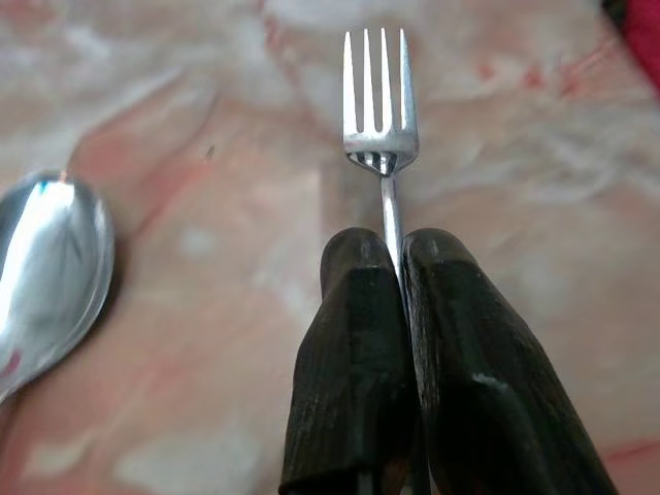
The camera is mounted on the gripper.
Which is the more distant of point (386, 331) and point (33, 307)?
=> Farther: point (33, 307)
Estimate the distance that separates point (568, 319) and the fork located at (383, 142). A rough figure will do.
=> Straight line: 74mm.
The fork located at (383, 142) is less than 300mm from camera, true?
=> Yes
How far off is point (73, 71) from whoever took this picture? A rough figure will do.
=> I'd say 174mm.
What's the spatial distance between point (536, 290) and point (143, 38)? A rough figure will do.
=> Around 193mm.
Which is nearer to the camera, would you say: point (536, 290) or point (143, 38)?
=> That would be point (536, 290).
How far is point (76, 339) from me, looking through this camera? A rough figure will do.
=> Looks like 112mm.
